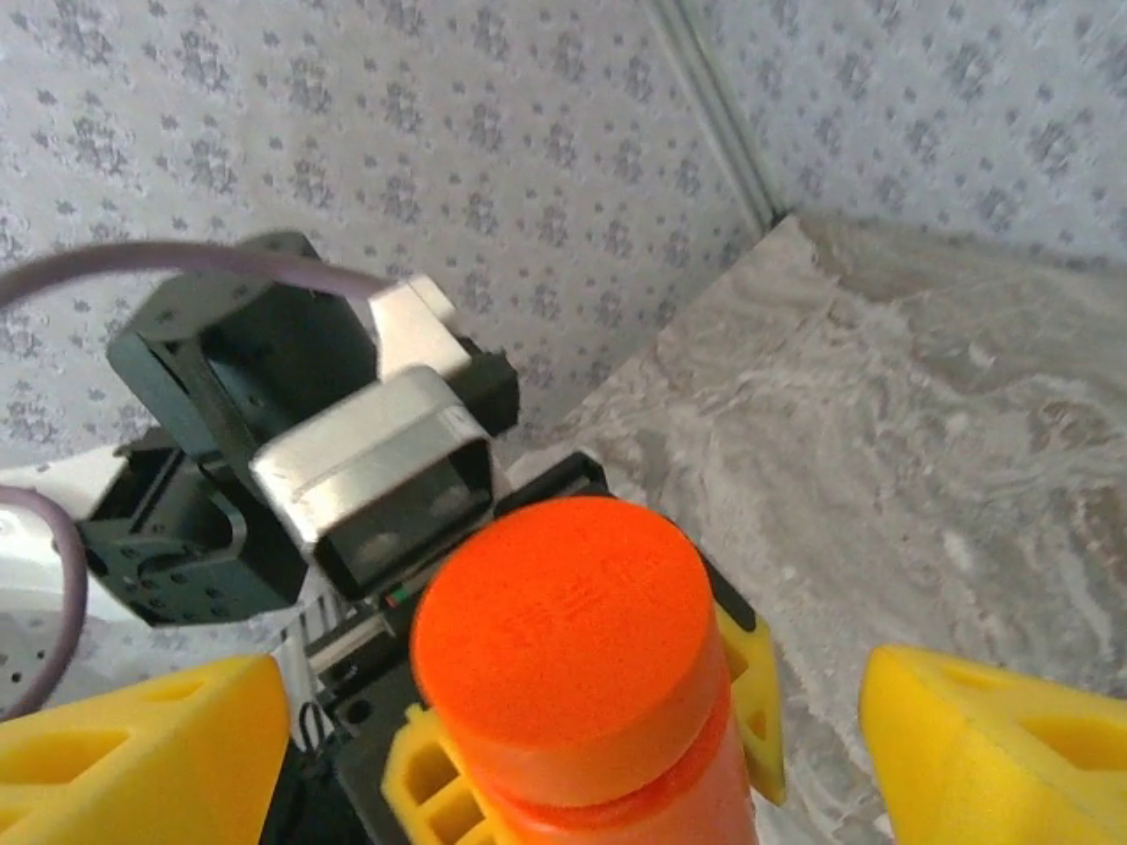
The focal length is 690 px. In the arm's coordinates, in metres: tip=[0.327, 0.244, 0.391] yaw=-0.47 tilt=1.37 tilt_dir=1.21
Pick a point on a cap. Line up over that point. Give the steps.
Cap: at (564, 617)
Where the gripper would land: (586, 695)
Gap right in the image: about -0.002 m
Gap up in the image: about 0.013 m
Image right, in the arm's axes = (cos(yaw), sin(yaw)) = (cos(-0.47), sin(-0.47)) = (0.892, -0.453)
Image up, in the arm's axes = (-sin(yaw), cos(yaw)) = (0.453, 0.892)
Move = gap right * image right + gap up * image up = -0.002 * (0.892, -0.453) + 0.013 * (0.453, 0.892) = (0.004, 0.013) m
Goal = tip + move = (0.327, 0.244) + (0.004, 0.013) = (0.331, 0.257) m
Length of the move = sqrt(0.004^2 + 0.013^2) = 0.014 m
Lined up before the move (within 0.02 m)? 0.014 < 0.02, so yes
